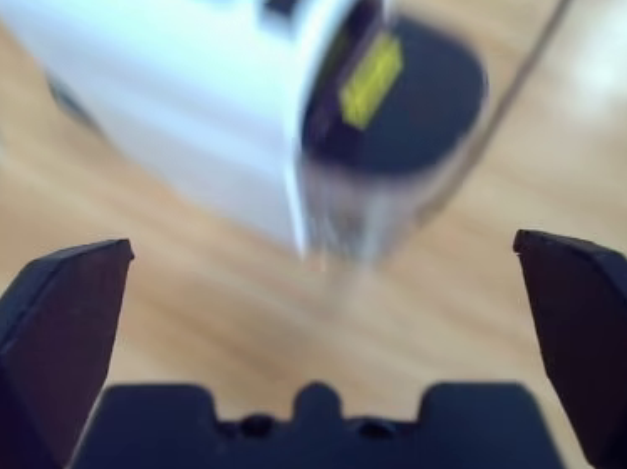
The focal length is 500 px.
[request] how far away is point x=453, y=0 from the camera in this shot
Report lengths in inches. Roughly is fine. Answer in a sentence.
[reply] The depth is 19 inches.
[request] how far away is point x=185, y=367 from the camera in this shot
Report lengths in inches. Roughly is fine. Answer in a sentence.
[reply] The depth is 15 inches.
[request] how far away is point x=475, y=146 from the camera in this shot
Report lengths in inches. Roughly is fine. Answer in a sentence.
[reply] The depth is 17 inches.
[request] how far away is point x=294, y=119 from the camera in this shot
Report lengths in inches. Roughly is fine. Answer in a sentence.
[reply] The depth is 9 inches.
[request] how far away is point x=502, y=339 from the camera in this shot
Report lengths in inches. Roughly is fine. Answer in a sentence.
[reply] The depth is 15 inches.
